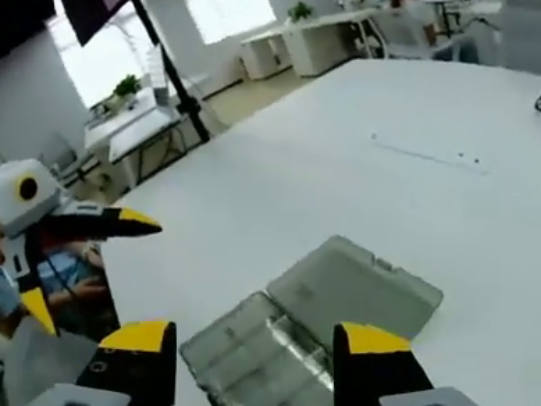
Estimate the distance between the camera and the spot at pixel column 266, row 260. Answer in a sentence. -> The spot at pixel column 266, row 260 lies at roughly 417 mm from the camera.
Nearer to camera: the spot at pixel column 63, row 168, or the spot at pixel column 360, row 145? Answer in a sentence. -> Comparing the spot at pixel column 63, row 168 and the spot at pixel column 360, row 145, the smaller distance from the camera belongs to the spot at pixel column 360, row 145.
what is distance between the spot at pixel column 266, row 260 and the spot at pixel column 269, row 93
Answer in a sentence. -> Measured in 3D, the distance from the spot at pixel column 266, row 260 to the spot at pixel column 269, row 93 is 3726 mm.
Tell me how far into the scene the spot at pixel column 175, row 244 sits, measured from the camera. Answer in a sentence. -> The spot at pixel column 175, row 244 appears at a camera distance of 520 mm.
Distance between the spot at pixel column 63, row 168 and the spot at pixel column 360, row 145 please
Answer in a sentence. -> distance from the spot at pixel column 63, row 168 to the spot at pixel column 360, row 145 is roughly 4023 mm
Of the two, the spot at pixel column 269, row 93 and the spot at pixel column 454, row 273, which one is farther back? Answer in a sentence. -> Comparing the spot at pixel column 454, row 273 and the spot at pixel column 269, row 93, the more distant object is the spot at pixel column 269, row 93.
